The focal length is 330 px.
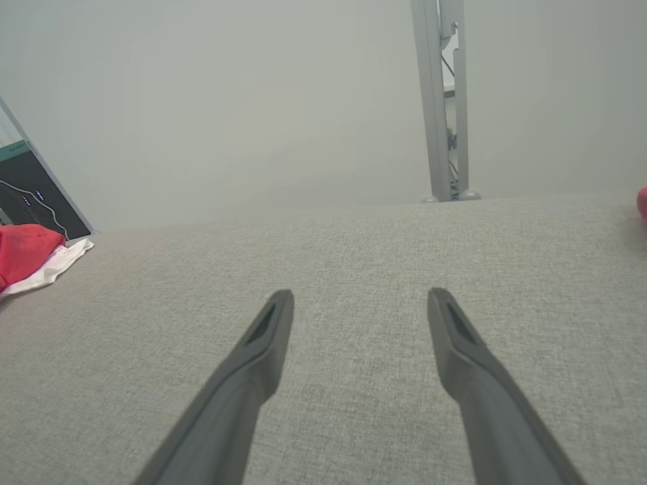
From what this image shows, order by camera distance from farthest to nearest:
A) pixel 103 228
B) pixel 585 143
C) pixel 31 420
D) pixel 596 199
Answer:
1. pixel 103 228
2. pixel 585 143
3. pixel 596 199
4. pixel 31 420

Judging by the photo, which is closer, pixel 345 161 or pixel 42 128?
pixel 345 161

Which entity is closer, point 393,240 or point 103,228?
point 393,240

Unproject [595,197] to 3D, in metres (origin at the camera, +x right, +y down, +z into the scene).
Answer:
(0.233, -0.039, 0.263)

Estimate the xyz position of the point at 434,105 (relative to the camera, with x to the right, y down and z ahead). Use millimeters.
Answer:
(182, -225, 531)

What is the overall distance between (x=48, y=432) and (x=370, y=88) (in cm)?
55.5

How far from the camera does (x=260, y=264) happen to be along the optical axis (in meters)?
0.286

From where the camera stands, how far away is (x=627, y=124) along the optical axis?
44.3 cm

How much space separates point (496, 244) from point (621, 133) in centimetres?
43.1

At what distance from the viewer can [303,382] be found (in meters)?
0.166

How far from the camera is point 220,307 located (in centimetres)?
24.4

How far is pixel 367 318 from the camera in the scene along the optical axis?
7.55 inches

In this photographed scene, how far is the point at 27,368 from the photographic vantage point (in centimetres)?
24.7

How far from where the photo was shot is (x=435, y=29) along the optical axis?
0.475 meters

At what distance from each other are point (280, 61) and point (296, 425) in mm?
580

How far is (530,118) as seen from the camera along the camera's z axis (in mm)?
492

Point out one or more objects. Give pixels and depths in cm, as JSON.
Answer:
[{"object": "dark box", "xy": [26, 195], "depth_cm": 135.2}, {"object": "pale metal post", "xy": [441, 102], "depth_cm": 52.7}]

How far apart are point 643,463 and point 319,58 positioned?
1.964ft
